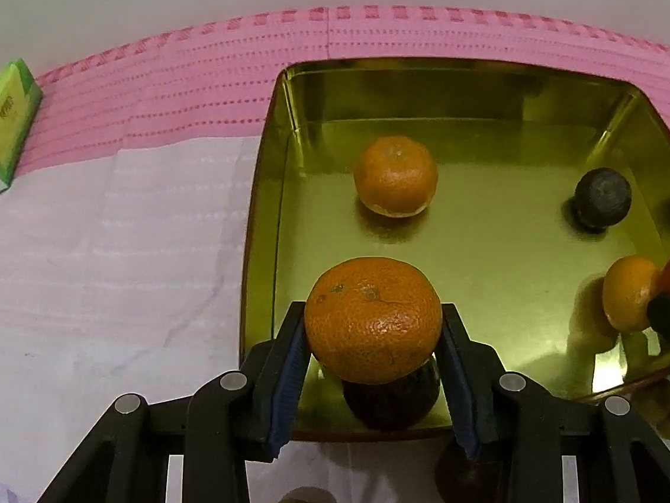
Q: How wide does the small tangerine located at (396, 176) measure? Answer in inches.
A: About 1.6 inches.
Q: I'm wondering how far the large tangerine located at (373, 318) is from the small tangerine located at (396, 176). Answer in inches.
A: About 3.4 inches.
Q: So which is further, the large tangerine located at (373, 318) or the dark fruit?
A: The dark fruit.
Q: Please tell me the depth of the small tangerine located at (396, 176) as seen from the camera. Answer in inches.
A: About 6.6 inches.
